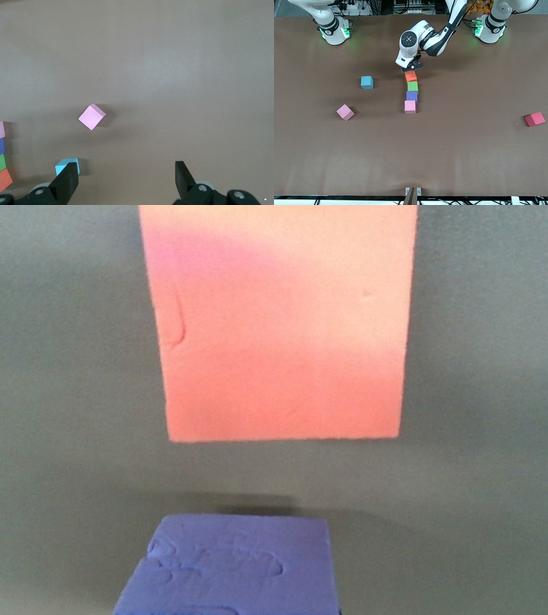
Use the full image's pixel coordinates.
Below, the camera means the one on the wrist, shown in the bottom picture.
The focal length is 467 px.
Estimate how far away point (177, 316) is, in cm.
10.6
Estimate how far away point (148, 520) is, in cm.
19.8
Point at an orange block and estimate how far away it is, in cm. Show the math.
Pixel: (282, 303)
Endpoints: (153, 304), (410, 304)
Size in the image = 410 - 153 = 257 px
Actual size ≈ 5.7 cm
Depth = focal length × actual size / size in the image = 467 × 5.7 / 257 = 10.4 cm
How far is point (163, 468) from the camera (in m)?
0.187
